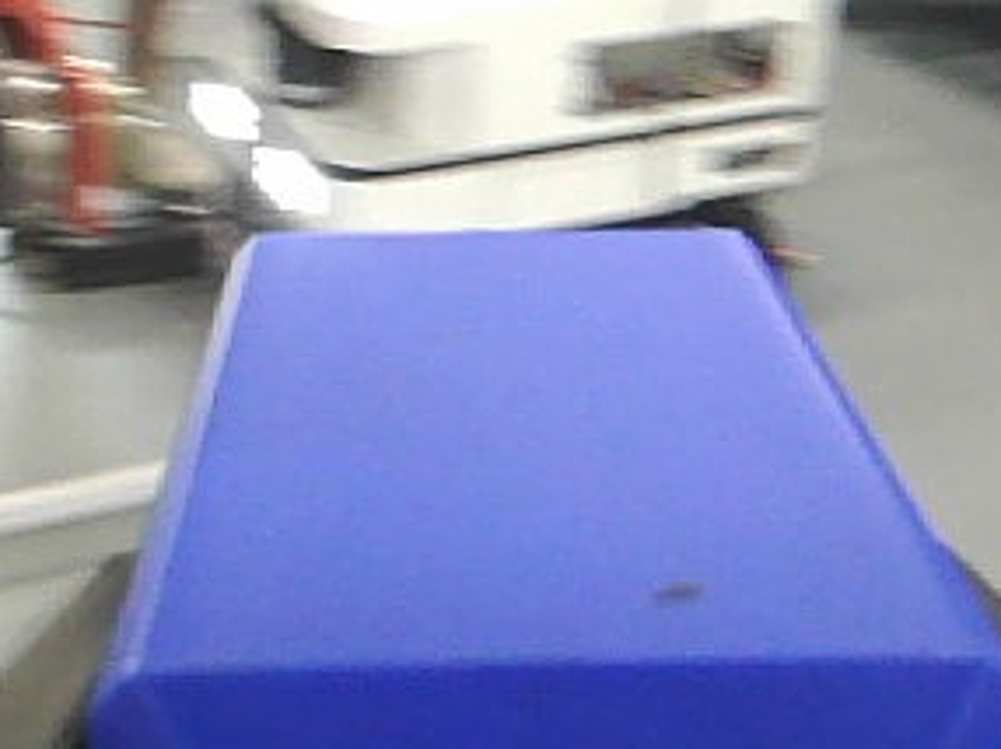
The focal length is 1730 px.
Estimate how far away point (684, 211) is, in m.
2.31
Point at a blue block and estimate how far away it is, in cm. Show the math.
Pixel: (561, 705)
Edges: (96, 704), (985, 619)
Size in pixels = sqrt((985 - 96)**2 + (704 - 619)**2) = 893 px
Physical size ~ 4.8 cm
Depth = focal length * physical size / size in pixels = 1730 * 4.8 / 893 = 9.3 cm
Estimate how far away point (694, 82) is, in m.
2.18
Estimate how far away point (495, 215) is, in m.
2.10
